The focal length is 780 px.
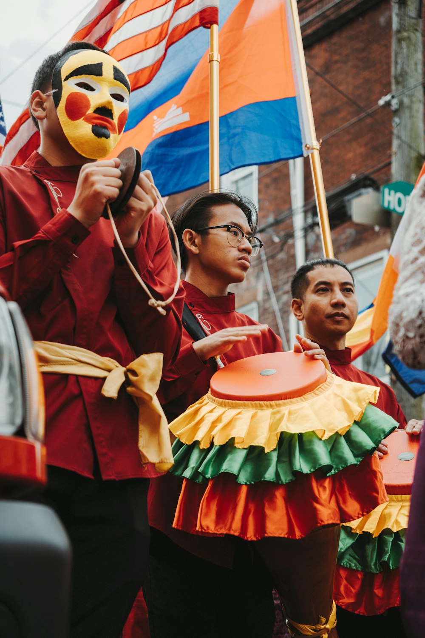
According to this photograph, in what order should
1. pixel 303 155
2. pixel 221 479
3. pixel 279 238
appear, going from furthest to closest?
pixel 279 238 > pixel 303 155 > pixel 221 479

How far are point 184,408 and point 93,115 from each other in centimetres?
129

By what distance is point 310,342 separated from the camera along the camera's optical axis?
320cm

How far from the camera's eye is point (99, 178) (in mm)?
2180

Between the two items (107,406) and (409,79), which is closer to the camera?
(107,406)

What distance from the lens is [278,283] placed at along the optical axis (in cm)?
1425

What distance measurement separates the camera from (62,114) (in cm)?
257

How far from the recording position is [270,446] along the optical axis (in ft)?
8.47

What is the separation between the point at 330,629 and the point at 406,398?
5.62m

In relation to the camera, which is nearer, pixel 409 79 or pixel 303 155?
pixel 303 155

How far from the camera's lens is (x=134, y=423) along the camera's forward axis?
2277 millimetres

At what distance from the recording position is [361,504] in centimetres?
262

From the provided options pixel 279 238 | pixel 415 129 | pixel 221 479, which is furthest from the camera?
pixel 279 238

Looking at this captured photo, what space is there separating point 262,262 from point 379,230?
2.84m

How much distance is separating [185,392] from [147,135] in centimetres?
333

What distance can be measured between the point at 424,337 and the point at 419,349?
0.10 feet

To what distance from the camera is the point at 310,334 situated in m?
4.43

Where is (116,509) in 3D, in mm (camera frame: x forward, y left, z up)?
(2145, 263, -520)

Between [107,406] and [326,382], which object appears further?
[326,382]

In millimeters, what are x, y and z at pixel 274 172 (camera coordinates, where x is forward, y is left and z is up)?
(14281, -1125, 2664)

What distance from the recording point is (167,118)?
602 centimetres

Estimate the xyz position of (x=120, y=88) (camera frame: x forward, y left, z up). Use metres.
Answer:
(2.68, 0.31, 0.79)

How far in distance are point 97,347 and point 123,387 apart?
0.14m
